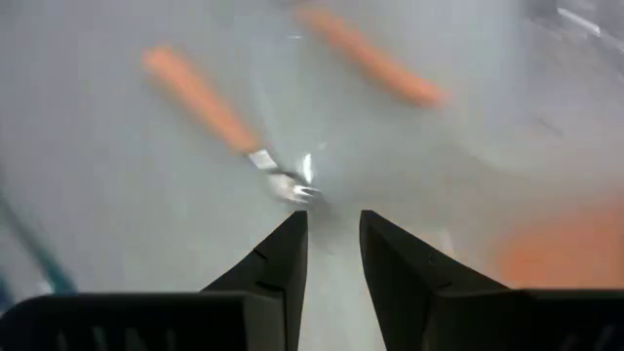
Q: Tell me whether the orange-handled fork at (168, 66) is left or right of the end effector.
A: The orange-handled fork at (168, 66)? left.
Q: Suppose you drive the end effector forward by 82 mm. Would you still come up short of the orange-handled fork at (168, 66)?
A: Yes
